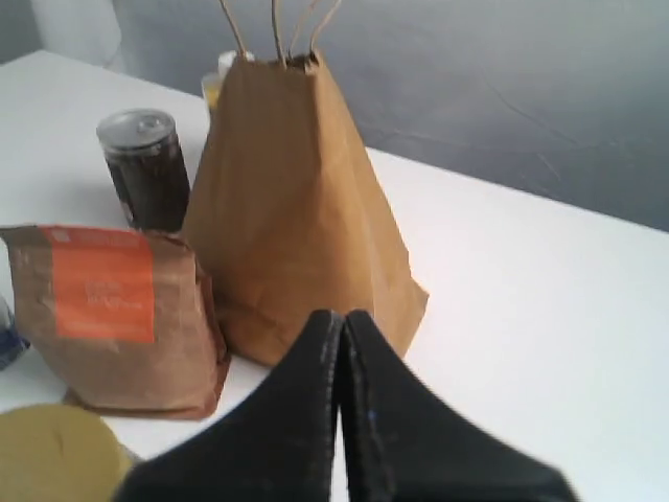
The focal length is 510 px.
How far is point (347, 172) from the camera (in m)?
0.340
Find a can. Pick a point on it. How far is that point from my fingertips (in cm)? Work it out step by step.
Where the fingertips would meet: at (339, 375), depth ≈ 12.0 cm
Can: at (138, 138), depth ≈ 50.5 cm
Ahead = object depth - fingertip depth = 50.5 - 12.0 = 38.5 cm
Right of the fingertips ≈ -19.1 cm
Down from the fingertips ≈ -12.3 cm
Distance = √(ahead² + right² + down²) = √(38.5² + (-19.1)² + (-12.3)²) = 44.7 cm
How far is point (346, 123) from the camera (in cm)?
35.6
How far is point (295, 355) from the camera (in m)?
0.093
